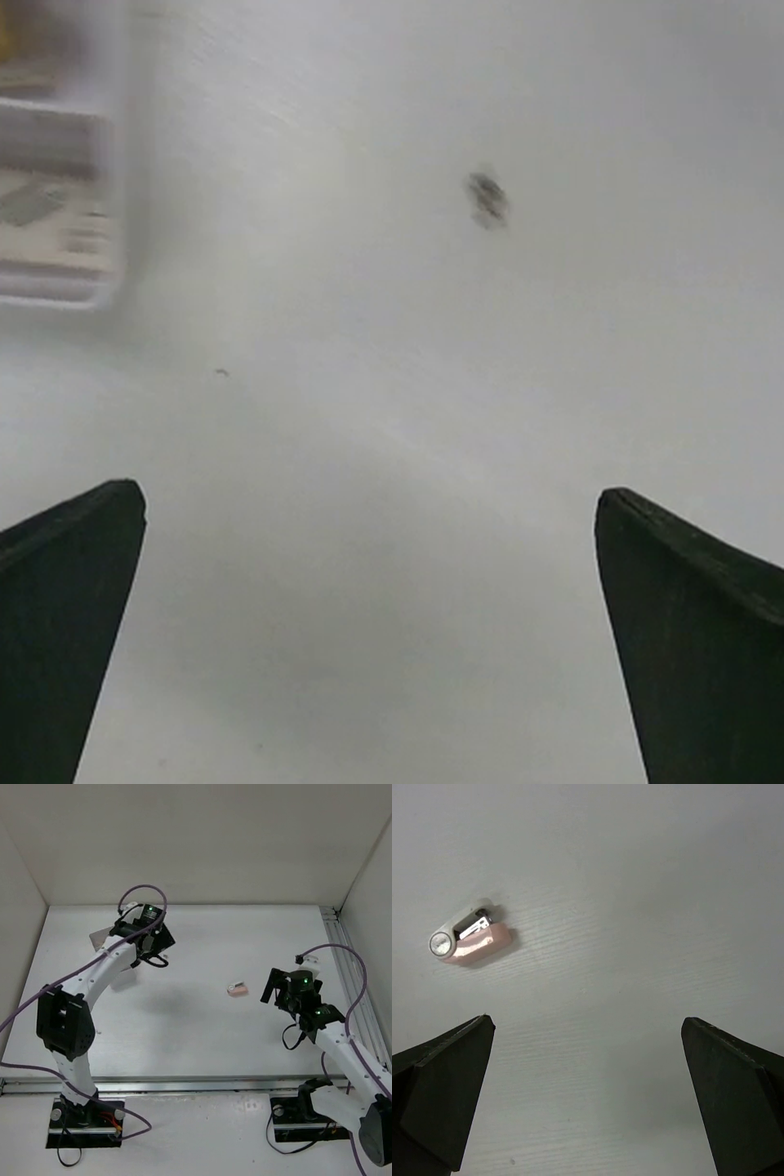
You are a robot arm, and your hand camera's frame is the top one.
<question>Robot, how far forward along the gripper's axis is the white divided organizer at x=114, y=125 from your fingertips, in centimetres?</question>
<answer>about 15.2 cm</answer>
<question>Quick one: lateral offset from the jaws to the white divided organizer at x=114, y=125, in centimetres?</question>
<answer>left by 8.9 cm</answer>
